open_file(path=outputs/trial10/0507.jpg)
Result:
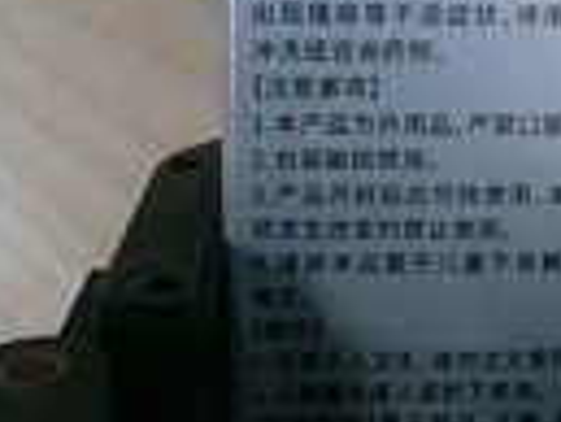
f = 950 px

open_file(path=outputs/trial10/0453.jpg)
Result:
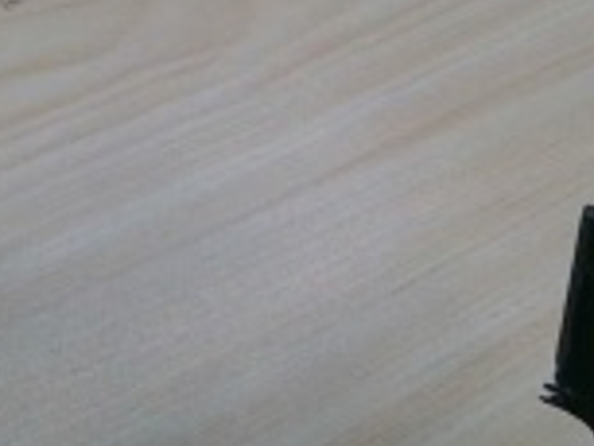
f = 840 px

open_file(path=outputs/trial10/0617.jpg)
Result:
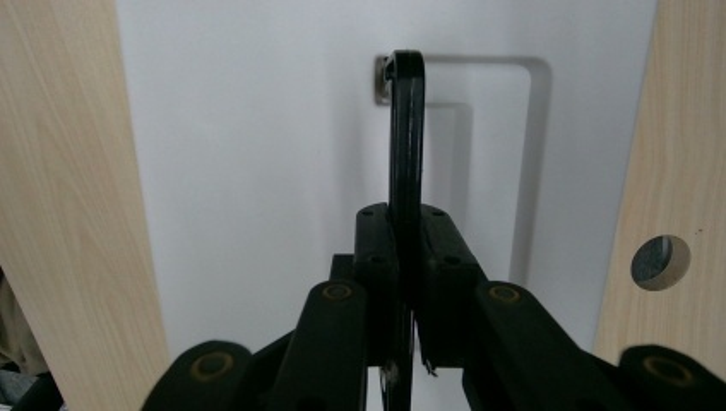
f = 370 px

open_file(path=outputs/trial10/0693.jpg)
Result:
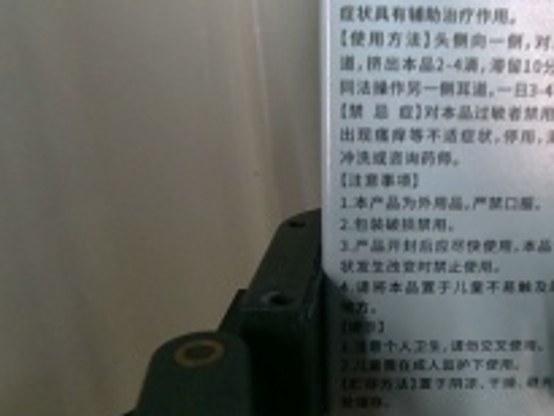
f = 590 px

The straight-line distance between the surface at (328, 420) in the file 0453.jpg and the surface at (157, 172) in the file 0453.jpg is 58 millimeters.
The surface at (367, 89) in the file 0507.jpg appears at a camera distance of 79 millimeters.
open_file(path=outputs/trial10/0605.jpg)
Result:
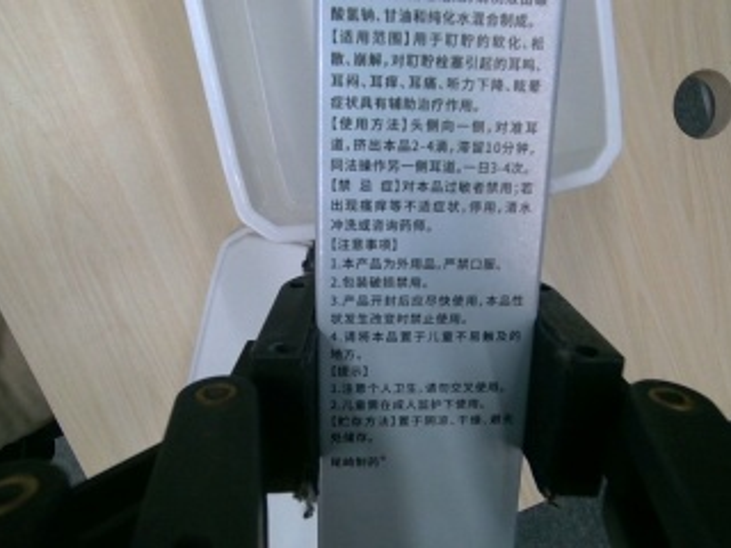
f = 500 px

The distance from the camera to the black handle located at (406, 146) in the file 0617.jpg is 89 millimeters.
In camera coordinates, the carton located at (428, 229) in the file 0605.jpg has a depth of 79 millimeters.
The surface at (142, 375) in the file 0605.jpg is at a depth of 344 millimeters.
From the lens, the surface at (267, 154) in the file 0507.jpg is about 80 millimeters away.
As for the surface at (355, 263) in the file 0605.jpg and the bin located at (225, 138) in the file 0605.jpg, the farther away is the bin located at (225, 138) in the file 0605.jpg.
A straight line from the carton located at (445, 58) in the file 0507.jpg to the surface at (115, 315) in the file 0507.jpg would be 34 millimeters long.
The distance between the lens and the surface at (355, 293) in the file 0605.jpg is 81 millimeters.
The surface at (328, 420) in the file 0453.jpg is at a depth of 148 millimeters.
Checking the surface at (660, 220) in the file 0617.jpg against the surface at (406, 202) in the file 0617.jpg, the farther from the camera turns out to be the surface at (660, 220) in the file 0617.jpg.
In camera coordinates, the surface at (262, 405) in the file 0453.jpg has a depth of 146 millimeters.
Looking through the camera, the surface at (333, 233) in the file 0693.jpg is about 80 millimeters away.
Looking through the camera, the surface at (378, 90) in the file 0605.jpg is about 74 millimeters away.
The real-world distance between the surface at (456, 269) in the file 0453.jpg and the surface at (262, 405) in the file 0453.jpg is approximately 51 millimeters.
